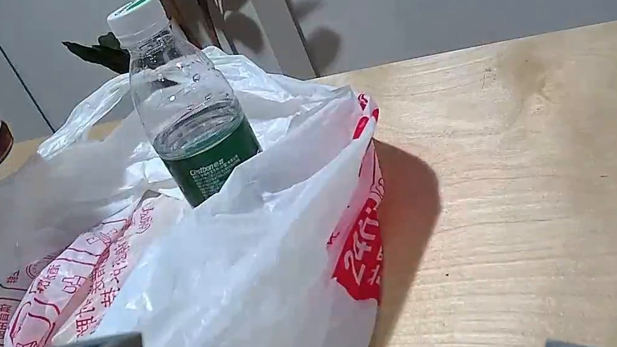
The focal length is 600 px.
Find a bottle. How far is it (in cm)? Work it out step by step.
Location: (197, 128)
Opposite edges: (140, 117), (217, 70)
Size in the image = √((217 − 140)² + (117 − 70)²) = 90 px
Physical size ≈ 5.3 cm
Distance = focal length × physical size ÷ size in the image = 600 × 5.3 ÷ 90 = 35.3 cm
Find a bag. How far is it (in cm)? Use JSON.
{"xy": [252, 294], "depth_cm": 27.9}
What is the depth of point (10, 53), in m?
2.351
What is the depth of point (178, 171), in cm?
36.5
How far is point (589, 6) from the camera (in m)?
1.489
